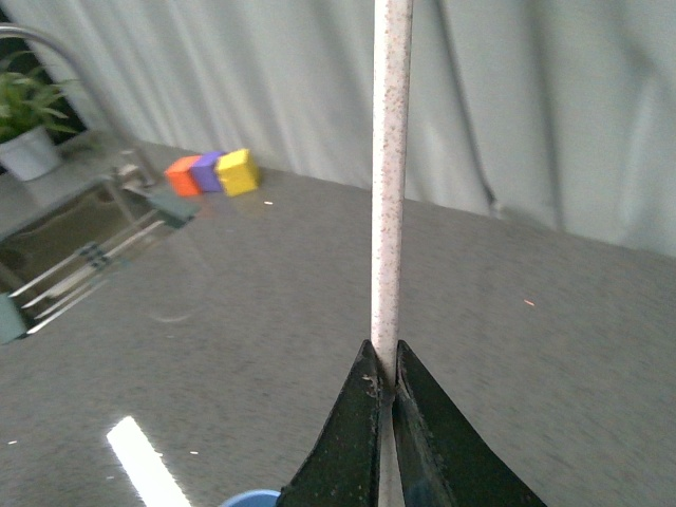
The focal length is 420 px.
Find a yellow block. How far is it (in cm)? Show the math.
Position in the image: (238, 173)
Edge pixels: (231, 153), (244, 192)
Size in pixels = √((244 − 231)² + (192 − 153)²) = 41 px
Real size ≈ 7.6 cm
Distance from the camera = focal length × real size / size in pixels = 420 × 7.6 / 41 = 77.9 cm
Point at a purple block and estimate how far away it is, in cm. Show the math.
Position in the image: (203, 171)
Edge pixels: (205, 191), (207, 153)
Size in pixels = √((207 − 205)² + (191 − 153)²) = 38 px
Real size ≈ 7.3 cm
Distance from the camera = focal length × real size / size in pixels = 420 × 7.3 / 38 = 80.7 cm
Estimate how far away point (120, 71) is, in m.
1.003
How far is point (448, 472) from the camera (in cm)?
6.2
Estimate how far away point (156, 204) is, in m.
0.868
